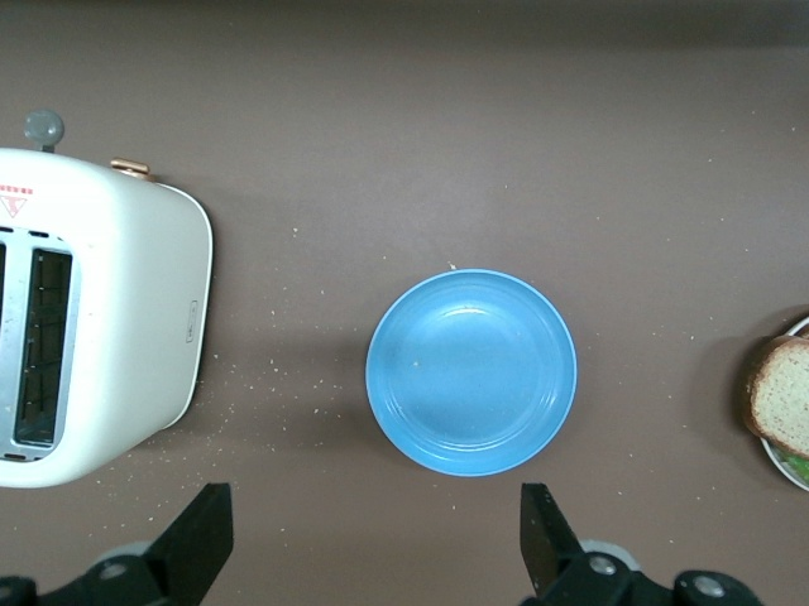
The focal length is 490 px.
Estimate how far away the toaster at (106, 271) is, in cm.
33.7
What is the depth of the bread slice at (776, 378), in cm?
47.2
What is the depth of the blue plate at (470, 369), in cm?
46.4
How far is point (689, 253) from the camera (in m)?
0.481
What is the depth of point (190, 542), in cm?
12.1
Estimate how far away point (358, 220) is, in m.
0.471
